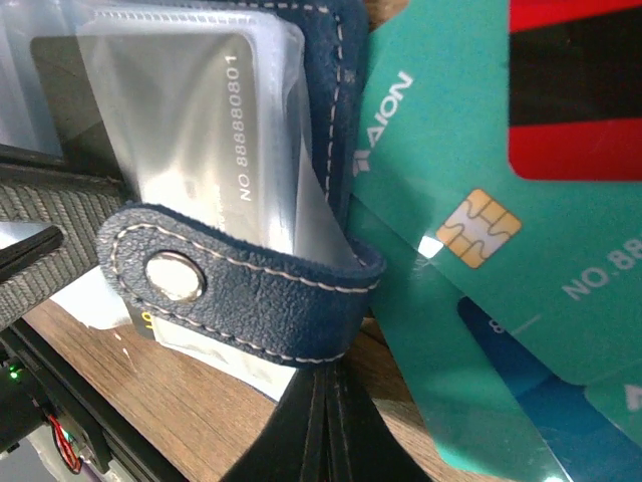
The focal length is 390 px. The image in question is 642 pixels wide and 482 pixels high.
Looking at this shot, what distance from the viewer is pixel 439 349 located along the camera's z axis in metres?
0.073

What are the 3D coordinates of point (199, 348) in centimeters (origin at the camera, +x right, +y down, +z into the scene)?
(-3.7, 3.4, 12.2)

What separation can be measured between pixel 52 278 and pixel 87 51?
0.172 feet

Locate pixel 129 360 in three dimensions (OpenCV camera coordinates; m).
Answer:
(-0.093, 0.059, 0.191)

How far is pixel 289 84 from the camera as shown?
6.3cm

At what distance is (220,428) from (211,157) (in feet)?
0.405

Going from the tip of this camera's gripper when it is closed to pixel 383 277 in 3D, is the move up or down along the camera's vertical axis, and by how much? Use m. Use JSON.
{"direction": "up", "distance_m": 0.027}

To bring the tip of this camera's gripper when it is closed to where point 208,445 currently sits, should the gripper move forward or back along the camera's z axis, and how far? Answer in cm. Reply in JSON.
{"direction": "forward", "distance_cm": 8.1}

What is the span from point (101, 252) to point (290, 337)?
0.121 ft

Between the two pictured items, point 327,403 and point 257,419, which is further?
point 257,419

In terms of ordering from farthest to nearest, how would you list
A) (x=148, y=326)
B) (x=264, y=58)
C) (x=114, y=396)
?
(x=114, y=396) → (x=148, y=326) → (x=264, y=58)

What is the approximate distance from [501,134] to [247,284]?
0.142ft

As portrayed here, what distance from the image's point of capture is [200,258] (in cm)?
6.4

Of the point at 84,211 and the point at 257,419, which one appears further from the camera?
the point at 257,419

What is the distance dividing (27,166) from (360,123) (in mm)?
75

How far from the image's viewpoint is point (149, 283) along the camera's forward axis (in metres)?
0.070

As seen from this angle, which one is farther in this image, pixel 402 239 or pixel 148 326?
pixel 148 326

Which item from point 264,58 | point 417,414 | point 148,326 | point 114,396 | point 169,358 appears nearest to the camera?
point 264,58

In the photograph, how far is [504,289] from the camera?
0.199 feet

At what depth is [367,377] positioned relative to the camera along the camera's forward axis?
9.1 cm

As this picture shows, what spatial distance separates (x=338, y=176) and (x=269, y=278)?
21 millimetres

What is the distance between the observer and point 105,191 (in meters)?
0.090

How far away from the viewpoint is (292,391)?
0.242 ft

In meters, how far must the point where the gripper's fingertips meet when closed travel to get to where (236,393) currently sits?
0.054

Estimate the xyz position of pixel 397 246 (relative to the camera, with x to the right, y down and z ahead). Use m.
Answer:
(0.014, 0.001, 0.069)

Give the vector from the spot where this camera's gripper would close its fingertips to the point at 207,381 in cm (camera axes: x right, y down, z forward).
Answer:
(-4.4, 1.8, 5.1)

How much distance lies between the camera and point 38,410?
33.3 centimetres
